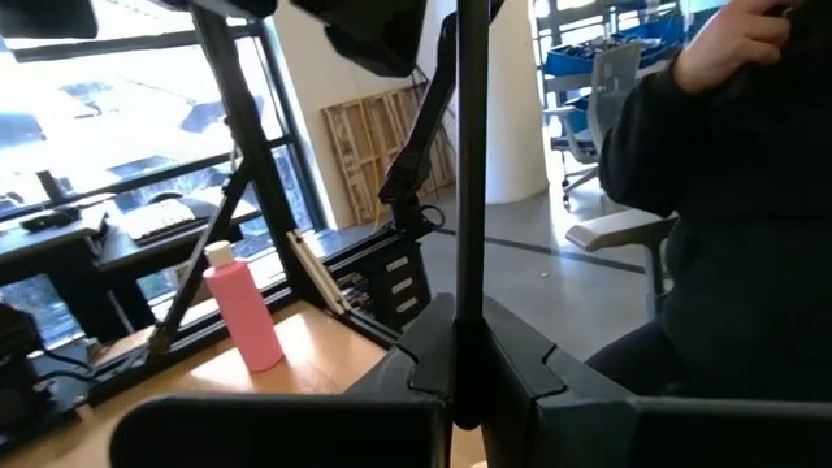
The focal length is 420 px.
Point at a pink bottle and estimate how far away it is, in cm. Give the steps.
Position in the image: (229, 280)
Endpoints: (212, 243), (269, 367)
Size in the image = sqrt((269 - 212)**2 + (367 - 243)**2) = 136 px
True size ~ 16.7 cm
Depth = focal length * true size / size in the image = 420 * 16.7 / 136 = 51.6 cm
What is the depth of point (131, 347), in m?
0.607
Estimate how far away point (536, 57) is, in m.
3.444
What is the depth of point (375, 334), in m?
0.537
